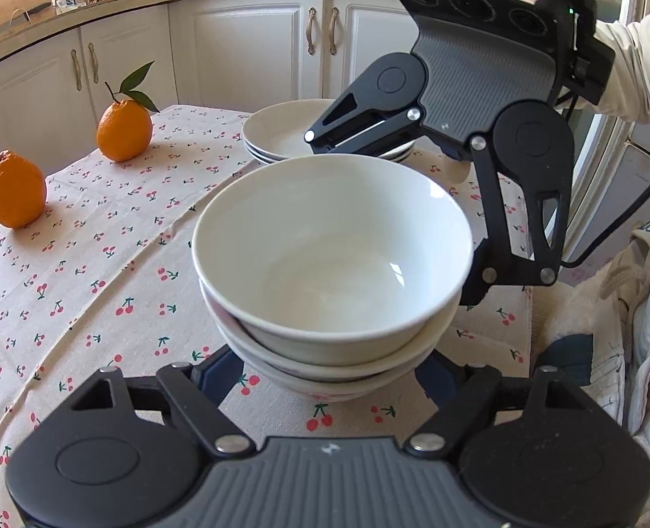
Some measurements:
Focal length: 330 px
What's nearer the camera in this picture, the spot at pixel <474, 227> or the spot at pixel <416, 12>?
The spot at pixel <416, 12>.
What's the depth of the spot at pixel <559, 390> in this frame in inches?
3.1 inches.
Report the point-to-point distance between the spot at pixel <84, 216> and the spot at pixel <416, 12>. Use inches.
13.7 inches.
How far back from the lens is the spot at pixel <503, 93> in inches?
5.1 inches.
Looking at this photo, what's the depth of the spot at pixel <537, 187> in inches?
4.9 inches.
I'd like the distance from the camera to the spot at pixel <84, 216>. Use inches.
11.2 inches.
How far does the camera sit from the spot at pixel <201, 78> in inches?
40.3 inches.
